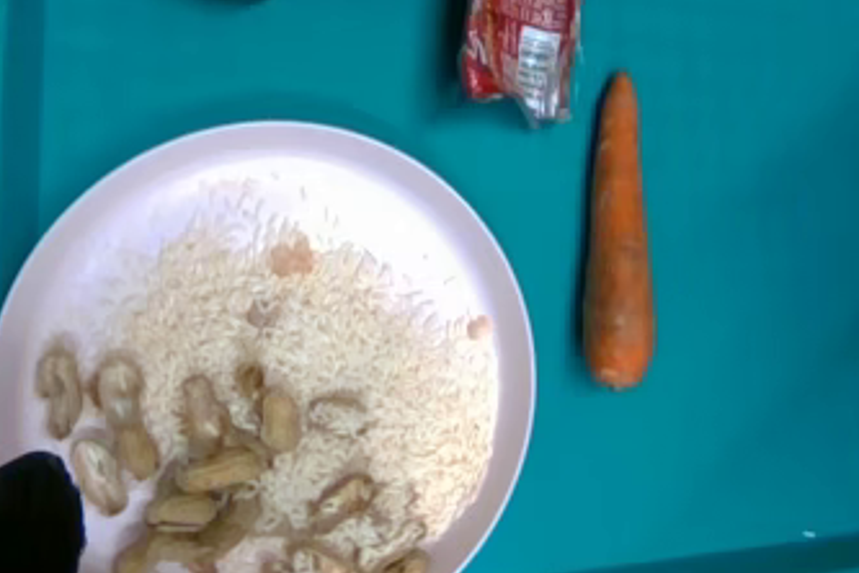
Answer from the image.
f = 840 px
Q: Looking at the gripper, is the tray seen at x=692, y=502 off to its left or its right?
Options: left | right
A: right
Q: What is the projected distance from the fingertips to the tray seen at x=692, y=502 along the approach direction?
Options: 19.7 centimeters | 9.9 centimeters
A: 19.7 centimeters
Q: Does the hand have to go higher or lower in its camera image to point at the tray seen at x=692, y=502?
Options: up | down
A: down
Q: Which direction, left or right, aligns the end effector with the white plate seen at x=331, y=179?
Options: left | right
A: left
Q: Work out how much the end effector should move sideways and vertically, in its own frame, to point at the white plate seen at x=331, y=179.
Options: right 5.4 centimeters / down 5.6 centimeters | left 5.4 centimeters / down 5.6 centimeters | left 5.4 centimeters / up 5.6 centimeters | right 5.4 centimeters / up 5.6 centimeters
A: left 5.4 centimeters / down 5.6 centimeters
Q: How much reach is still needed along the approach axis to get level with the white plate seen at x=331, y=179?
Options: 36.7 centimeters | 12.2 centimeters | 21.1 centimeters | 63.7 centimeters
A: 21.1 centimeters
